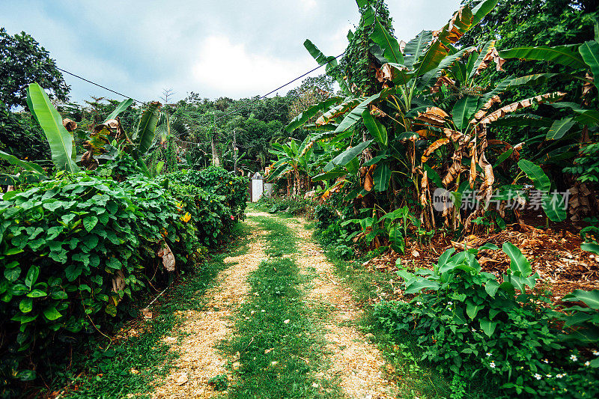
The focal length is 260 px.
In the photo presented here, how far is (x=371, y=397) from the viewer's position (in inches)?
83.3

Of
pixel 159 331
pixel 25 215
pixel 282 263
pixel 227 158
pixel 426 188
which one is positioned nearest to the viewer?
pixel 25 215

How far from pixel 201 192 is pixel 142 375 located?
12.9 feet

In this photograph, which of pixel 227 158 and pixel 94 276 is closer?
pixel 94 276

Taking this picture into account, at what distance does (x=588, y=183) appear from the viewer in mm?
3791

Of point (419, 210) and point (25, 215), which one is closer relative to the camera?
point (25, 215)

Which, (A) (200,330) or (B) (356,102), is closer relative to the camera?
(A) (200,330)

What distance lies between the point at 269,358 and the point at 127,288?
5.55 ft

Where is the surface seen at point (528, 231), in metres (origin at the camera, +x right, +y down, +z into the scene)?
(3.38, 0.48, 3.79)

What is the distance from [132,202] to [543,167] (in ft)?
20.7

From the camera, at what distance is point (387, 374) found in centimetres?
236

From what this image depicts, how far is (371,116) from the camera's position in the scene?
4.38 meters

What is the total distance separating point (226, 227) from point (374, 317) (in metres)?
4.85

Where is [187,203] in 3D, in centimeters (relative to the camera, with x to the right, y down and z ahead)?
(-207, 8, 475)

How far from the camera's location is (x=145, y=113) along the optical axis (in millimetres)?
5594

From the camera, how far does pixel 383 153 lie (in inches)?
184

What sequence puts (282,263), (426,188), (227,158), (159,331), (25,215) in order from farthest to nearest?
(227,158)
(282,263)
(426,188)
(159,331)
(25,215)

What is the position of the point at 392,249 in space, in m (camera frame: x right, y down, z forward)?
(1.77, 0.95, 4.88)

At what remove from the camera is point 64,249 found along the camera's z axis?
7.25ft

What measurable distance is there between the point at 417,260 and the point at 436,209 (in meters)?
1.07

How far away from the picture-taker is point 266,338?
2.88 meters

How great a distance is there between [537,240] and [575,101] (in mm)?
2464

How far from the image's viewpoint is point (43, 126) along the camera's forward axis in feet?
12.5
